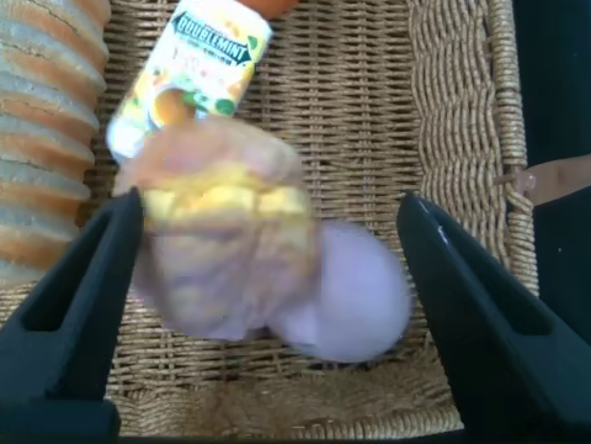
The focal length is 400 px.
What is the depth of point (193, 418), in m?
0.168
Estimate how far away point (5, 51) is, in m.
0.137
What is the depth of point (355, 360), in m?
0.176
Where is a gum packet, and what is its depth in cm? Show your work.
Location: (200, 62)
Endpoints: (145, 63), (231, 113)
Size in pixels = sqrt((231 - 145)^2 + (113 - 63)^2) = 99 px
Real size ≈ 4.1 cm
Distance from the camera = focal length * real size / size in pixels = 400 * 4.1 / 99 = 16.6 cm
